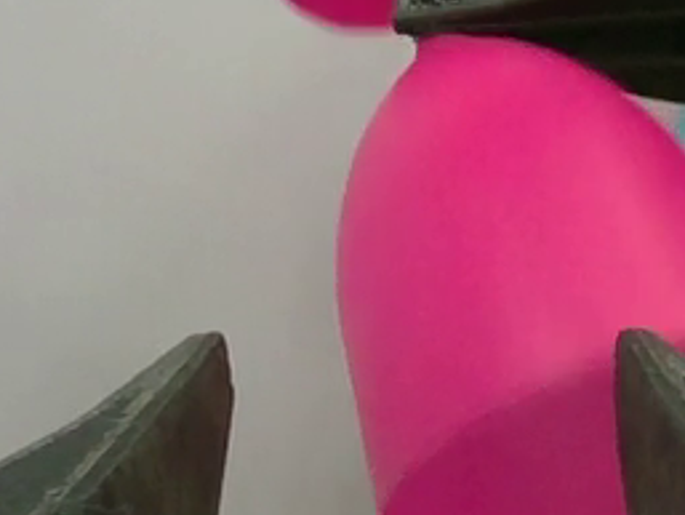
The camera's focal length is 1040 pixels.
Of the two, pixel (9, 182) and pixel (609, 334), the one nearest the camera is pixel (609, 334).
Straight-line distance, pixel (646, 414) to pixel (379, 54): four hundred eighty-two millimetres.
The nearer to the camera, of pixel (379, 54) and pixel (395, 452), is pixel (395, 452).
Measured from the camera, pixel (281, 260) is five hundred eighty-six millimetres away.
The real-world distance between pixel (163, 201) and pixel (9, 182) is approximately seventy-seven millimetres.
